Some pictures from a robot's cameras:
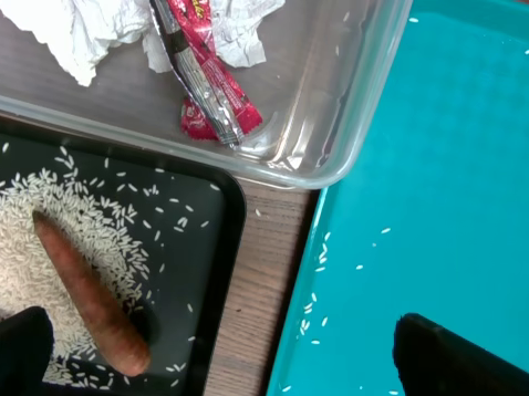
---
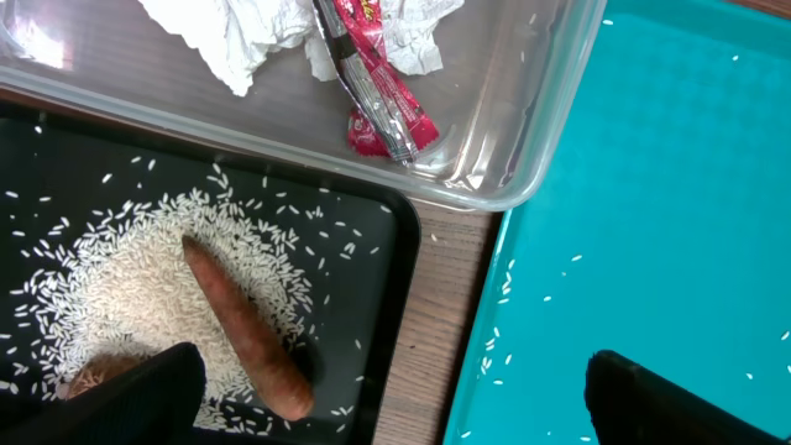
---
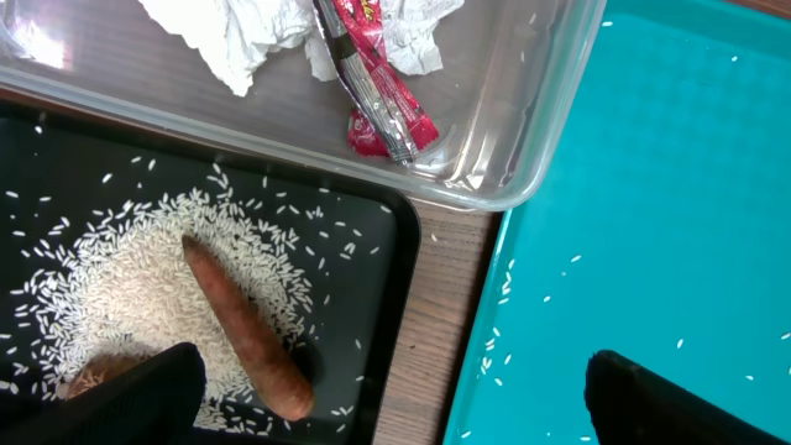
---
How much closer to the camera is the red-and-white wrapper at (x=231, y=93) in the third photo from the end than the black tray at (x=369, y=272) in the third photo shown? 3.9 cm
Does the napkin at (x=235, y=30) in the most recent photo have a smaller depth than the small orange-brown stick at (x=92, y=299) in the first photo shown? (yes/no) yes
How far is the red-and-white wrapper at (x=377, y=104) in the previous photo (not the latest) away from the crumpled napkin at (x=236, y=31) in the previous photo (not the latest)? 7.9 cm
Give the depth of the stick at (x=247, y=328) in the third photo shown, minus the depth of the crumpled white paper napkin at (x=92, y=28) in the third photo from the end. 3.8 cm
